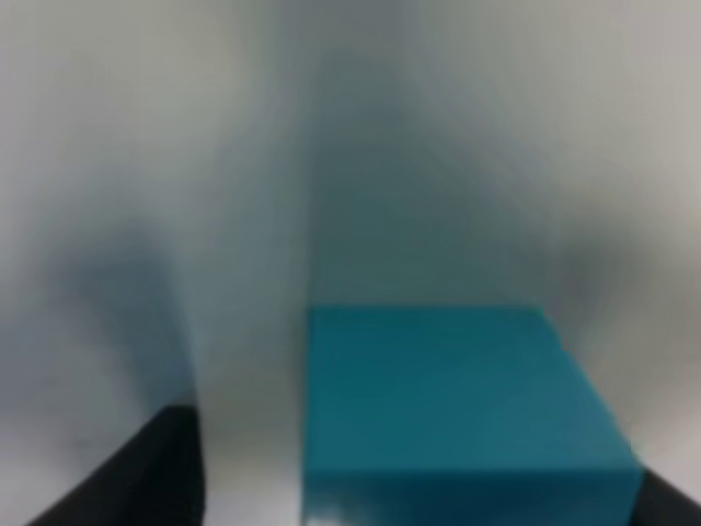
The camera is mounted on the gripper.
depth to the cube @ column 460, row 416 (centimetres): 8
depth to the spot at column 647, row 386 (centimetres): 12
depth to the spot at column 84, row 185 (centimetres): 9
